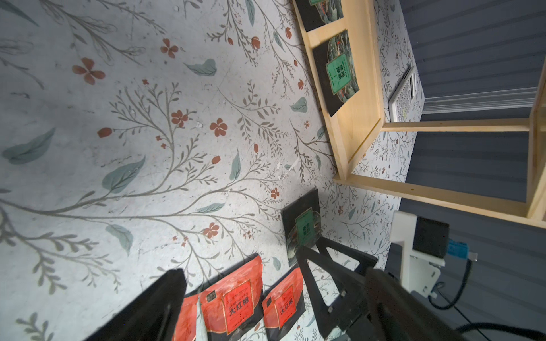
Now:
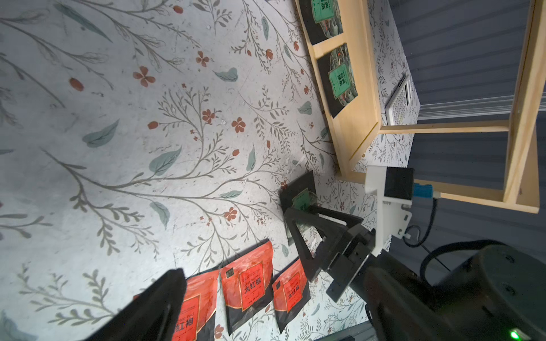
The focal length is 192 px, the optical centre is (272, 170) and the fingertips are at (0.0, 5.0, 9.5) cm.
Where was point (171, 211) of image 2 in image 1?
[134, 234]
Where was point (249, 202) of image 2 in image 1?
[233, 215]
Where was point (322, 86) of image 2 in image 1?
[318, 80]
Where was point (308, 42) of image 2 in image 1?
[303, 28]
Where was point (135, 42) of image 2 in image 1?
[73, 26]
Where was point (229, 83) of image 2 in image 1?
[205, 78]
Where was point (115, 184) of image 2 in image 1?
[55, 208]
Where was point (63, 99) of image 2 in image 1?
out of view
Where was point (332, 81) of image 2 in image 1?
[330, 75]
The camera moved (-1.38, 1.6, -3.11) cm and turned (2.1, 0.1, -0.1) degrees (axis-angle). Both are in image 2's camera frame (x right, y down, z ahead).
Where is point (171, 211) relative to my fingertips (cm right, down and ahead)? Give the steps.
In image 1: (134, 234)
Lens distortion: small
Corrected for the turn = (134, 234) rotated by (-2.1, -0.1, 0.1) degrees = (132, 242)
Shift in x = 132 - 171 = -39 px
Pixels from centre = 132 - 272 = -140 px
Depth = (focal length × move right - pixels from centre × move ahead) / shift = (192 × (-1.38) - (-140) × (-3.11)) / (-39) = (-264.96 - 435.4) / (-39) = -700.36 / (-39) = 18.0 cm
Right of the camera ≈ -9.6 cm
Down from the camera ≈ 3.6 cm
From the fingertips = (right, down, depth) - fingertips = (-9.6, 3.6, 18.0) - (0.0, 5.0, 9.5) = (-9.6, -1.4, 8.5) cm
Would the fingertips close on that exact spot? no
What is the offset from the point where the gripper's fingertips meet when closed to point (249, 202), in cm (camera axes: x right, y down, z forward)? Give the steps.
In image 1: (233, 215)
Lens distortion: small
Corrected for the turn = (233, 215) rotated by (-2.1, -0.1, 0.1) degrees = (232, 222)
Shift in y = 222 - 202 = 20 px
Pixels from centre = 222 - 170 = 52 px
Depth = (focal length × move down - pixels from centre × move ahead) / shift = (192 × 1.6 - 52 × (-3.11)) / 20 = (307.2 - (-161.72)) / 20 = 468.92 / 20 = 23.4 cm
Right of the camera ≈ -2.8 cm
Down from the camera ≈ 3.7 cm
From the fingertips = (right, down, depth) - fingertips = (-2.8, 3.7, 23.4) - (0.0, 5.0, 9.5) = (-2.8, -1.3, 13.9) cm
Would the fingertips close on that exact spot? no
